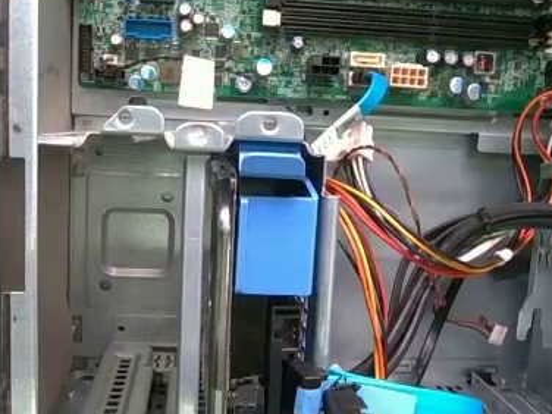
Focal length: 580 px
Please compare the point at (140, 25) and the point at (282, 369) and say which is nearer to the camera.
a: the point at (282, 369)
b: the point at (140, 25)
a
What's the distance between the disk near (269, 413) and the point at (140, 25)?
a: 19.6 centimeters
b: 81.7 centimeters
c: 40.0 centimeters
a
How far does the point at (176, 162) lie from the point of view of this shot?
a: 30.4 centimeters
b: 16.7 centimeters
a
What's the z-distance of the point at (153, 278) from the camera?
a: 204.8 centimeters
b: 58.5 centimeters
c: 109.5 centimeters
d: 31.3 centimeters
d
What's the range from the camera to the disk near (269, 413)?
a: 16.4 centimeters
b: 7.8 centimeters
a
